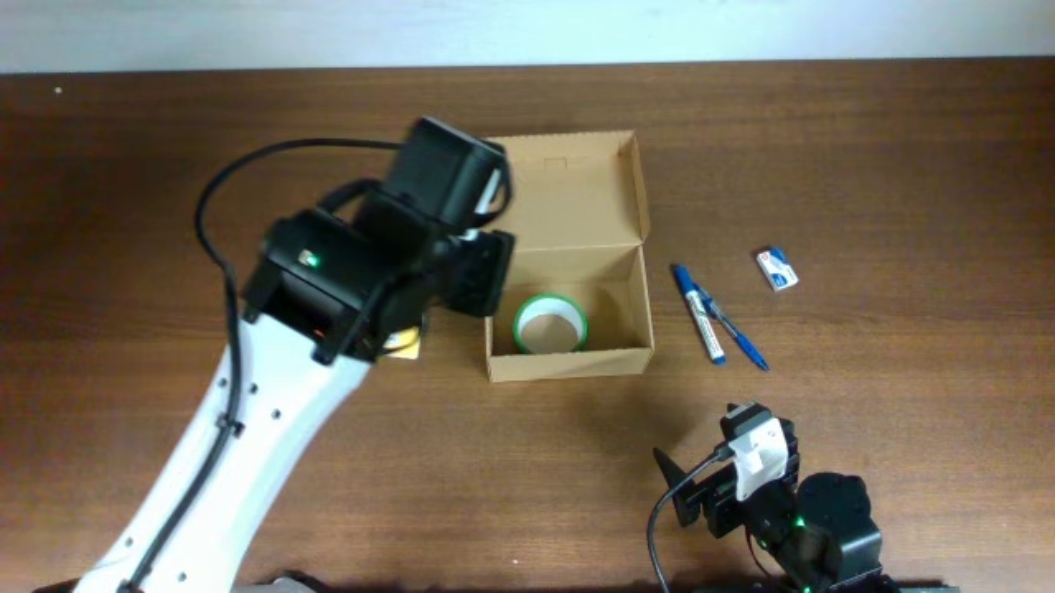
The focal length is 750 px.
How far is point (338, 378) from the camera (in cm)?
40.2
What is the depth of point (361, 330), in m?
0.401
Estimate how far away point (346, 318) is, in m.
0.388
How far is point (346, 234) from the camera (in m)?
0.407
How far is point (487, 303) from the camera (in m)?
0.572
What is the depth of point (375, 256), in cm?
39.9
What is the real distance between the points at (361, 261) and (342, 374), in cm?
6.2
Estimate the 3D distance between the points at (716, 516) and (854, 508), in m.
0.143
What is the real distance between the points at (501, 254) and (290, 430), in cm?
22.5
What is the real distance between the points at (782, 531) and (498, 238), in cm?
37.0
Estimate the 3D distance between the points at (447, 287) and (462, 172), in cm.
9.4
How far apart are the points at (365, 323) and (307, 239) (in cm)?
5.4
